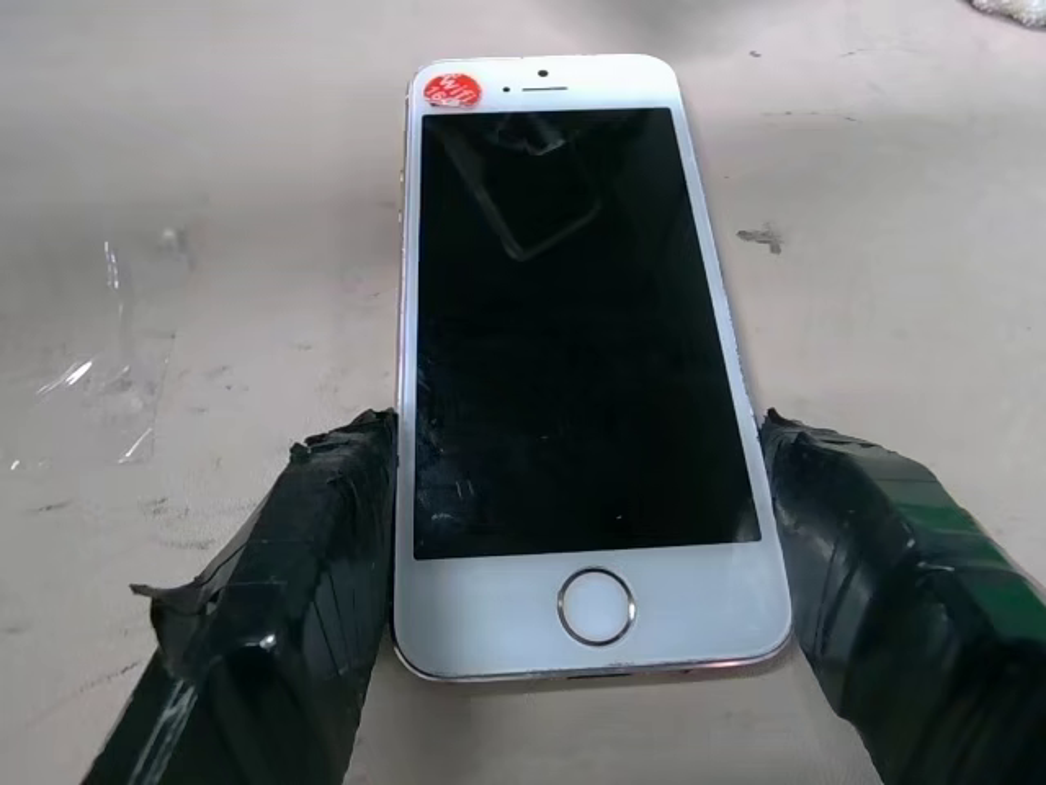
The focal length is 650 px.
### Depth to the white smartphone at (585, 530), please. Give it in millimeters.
93 millimeters

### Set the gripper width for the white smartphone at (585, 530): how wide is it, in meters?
0.055 meters

